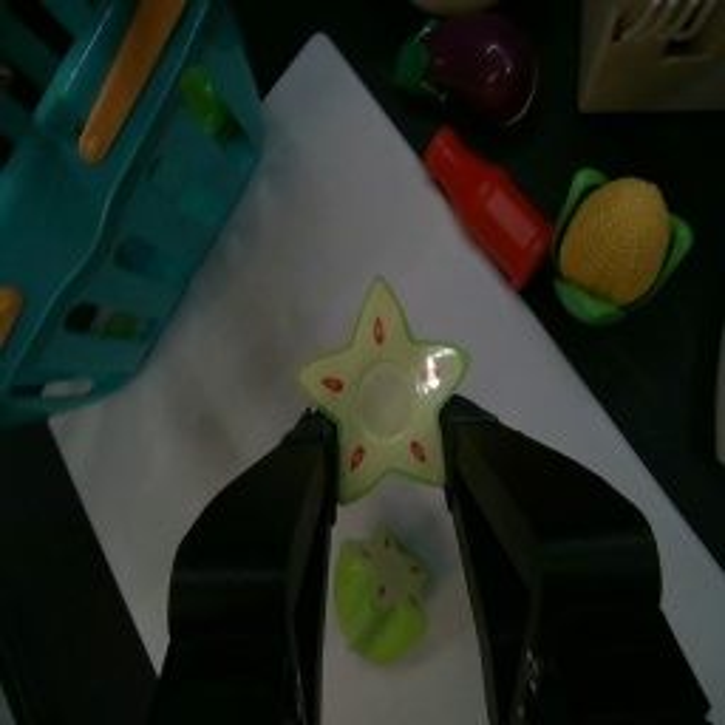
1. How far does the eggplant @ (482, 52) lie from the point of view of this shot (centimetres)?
22.3 cm from the camera.
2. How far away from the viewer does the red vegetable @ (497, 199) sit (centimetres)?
Around 22.0 cm.
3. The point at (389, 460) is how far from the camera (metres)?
It's 0.120 m away.
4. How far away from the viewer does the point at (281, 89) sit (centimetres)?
Roughly 27.6 cm from the viewpoint.
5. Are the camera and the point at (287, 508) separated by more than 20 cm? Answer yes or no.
no
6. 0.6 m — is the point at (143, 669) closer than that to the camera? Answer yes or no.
yes
